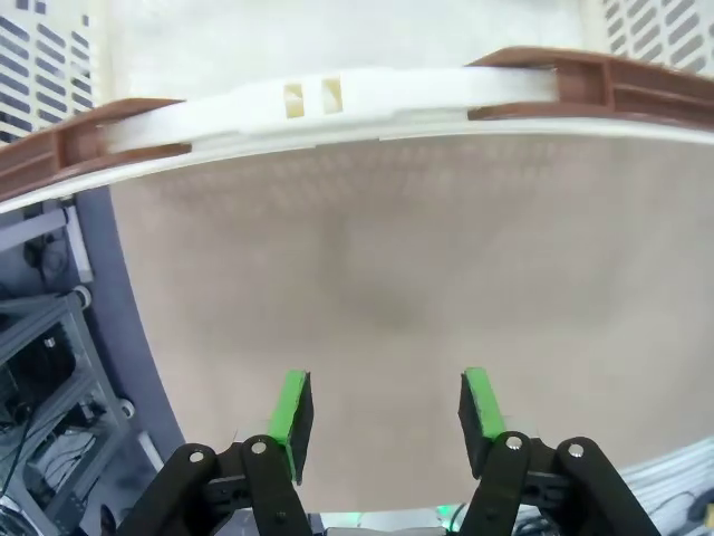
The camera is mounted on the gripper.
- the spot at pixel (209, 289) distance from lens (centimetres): 29.8
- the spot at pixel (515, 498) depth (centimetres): 7.4
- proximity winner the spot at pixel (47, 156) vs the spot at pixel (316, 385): spot at pixel (47, 156)
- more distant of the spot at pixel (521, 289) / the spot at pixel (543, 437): spot at pixel (543, 437)
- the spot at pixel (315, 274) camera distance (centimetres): 29.1
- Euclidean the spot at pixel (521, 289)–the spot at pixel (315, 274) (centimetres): 15.5
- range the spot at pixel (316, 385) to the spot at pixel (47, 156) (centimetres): 28.1
